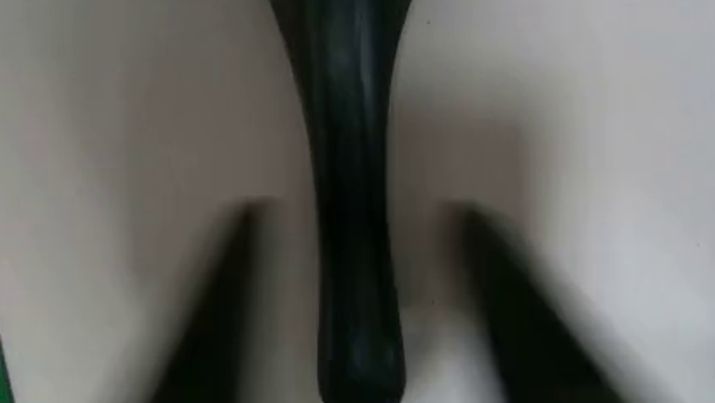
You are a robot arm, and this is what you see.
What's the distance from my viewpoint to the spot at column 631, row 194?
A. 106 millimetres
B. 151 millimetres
B
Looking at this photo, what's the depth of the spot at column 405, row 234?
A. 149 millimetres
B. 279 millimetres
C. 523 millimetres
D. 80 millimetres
A
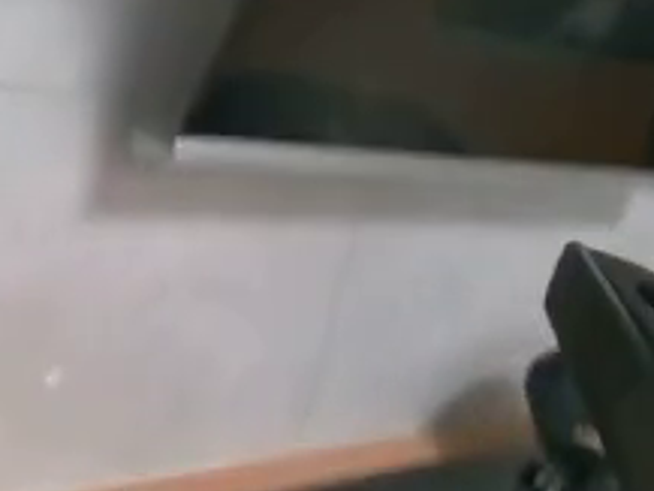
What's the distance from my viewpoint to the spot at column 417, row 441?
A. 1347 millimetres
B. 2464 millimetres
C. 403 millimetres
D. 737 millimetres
A
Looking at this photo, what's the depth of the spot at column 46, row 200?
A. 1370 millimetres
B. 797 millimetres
B
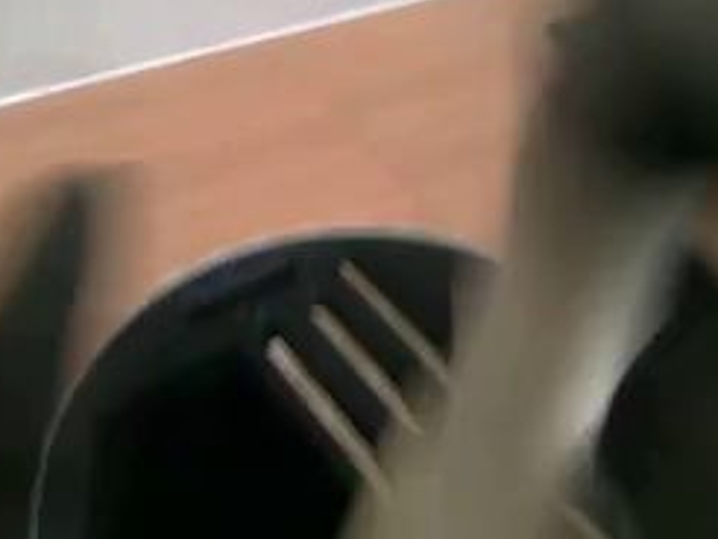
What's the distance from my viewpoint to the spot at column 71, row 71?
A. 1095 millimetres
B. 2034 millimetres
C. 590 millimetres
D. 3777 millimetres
C
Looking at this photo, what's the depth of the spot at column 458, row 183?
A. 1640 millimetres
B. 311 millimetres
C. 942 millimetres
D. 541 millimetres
D
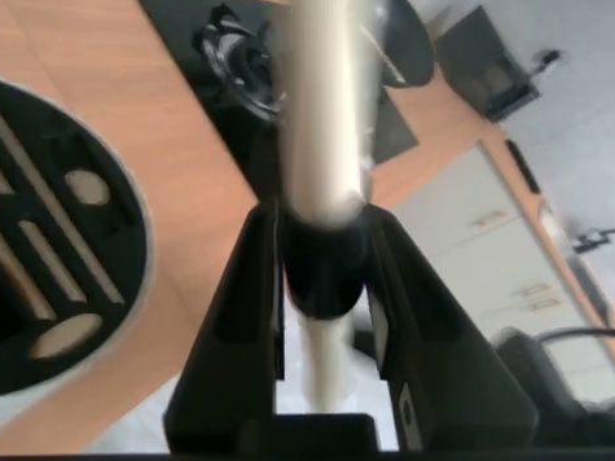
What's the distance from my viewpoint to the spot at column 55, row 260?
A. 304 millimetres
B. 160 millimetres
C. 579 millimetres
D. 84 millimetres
B
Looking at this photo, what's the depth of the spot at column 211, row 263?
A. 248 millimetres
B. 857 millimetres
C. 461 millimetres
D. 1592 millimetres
C
